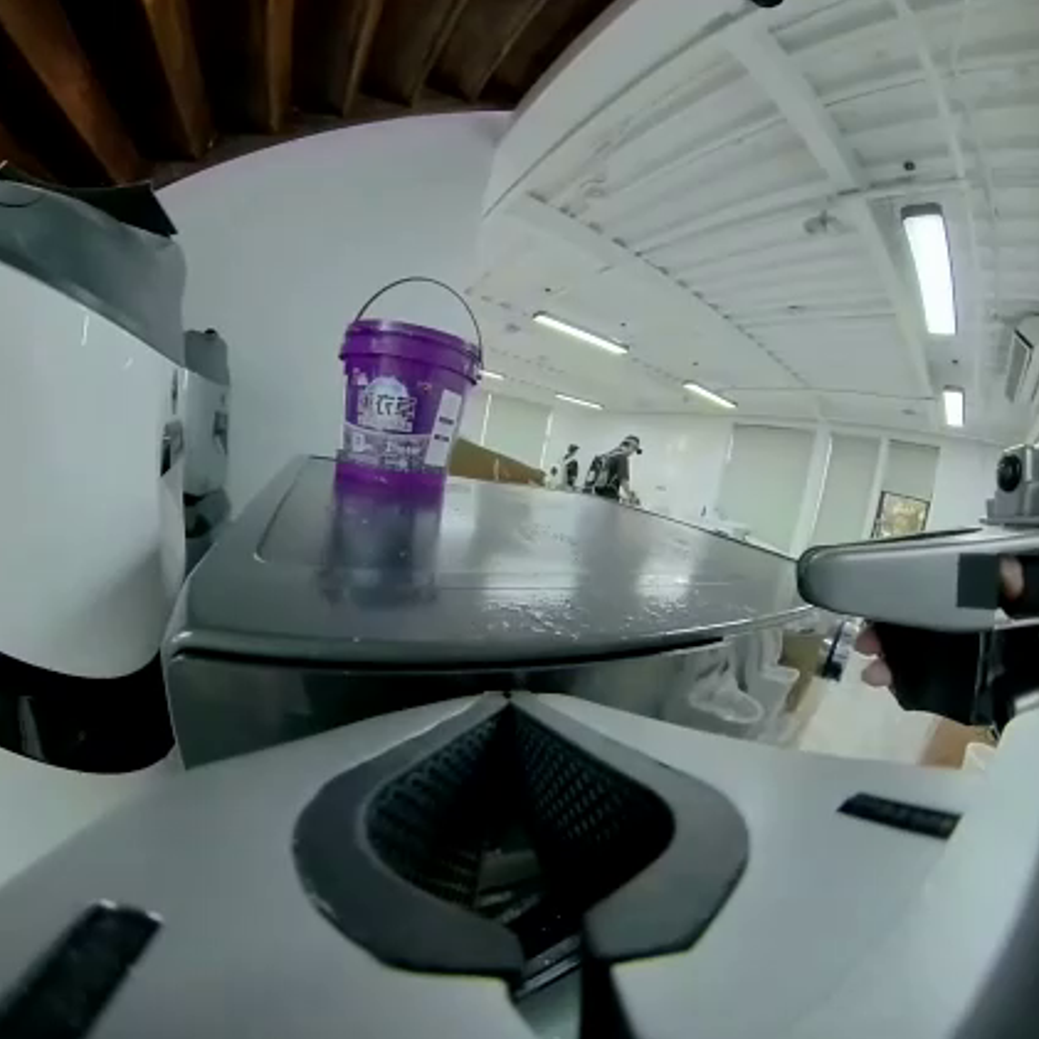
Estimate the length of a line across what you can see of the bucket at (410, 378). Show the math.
True size: about 13.8 cm
Opposite edges: (344, 370), (468, 394)
Apparent size = sqrt((468 - 344)^2 + (394 - 370)^2) = 126 px
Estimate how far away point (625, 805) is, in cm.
6.3
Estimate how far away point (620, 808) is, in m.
0.064
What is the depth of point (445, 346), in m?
0.370
